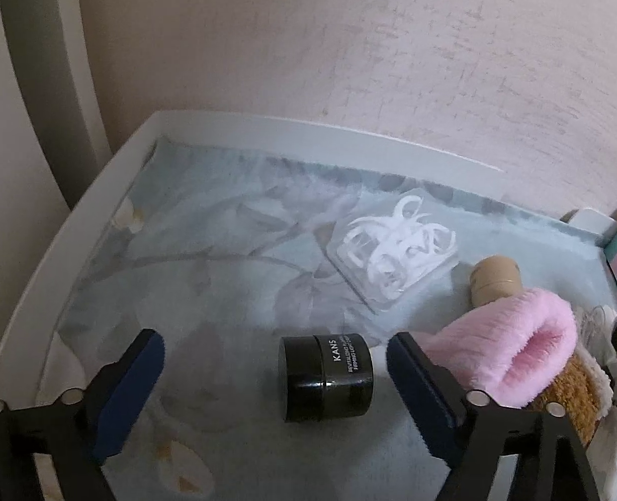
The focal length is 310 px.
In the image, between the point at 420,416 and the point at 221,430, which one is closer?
the point at 420,416

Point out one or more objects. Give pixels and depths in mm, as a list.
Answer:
- pale floral cloth [226, 255]: 184 mm
- beige cylinder [495, 278]: 165 mm
- black jar [328, 377]: 118 mm
- white-rimmed tabletop [85, 245]: 141 mm

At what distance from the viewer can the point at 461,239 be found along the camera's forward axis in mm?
215

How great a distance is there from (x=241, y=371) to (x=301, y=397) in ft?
0.134

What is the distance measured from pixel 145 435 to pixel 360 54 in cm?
23.6

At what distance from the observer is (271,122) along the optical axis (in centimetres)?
18.5

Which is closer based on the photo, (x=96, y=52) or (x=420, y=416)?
(x=420, y=416)

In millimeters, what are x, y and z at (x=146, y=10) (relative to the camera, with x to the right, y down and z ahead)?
(-93, -149, 126)

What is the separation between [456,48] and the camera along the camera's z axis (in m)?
0.145

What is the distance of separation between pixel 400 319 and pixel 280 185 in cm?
12.1

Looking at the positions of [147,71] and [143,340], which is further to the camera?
[147,71]

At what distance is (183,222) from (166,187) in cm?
2.9

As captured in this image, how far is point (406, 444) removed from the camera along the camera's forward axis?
0.127m

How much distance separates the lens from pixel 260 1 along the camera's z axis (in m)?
0.129

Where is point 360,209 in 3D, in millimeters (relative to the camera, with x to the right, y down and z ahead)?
(37, -29, 218)

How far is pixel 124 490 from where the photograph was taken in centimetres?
9.1

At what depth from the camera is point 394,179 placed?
202 millimetres

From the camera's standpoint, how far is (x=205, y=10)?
131mm
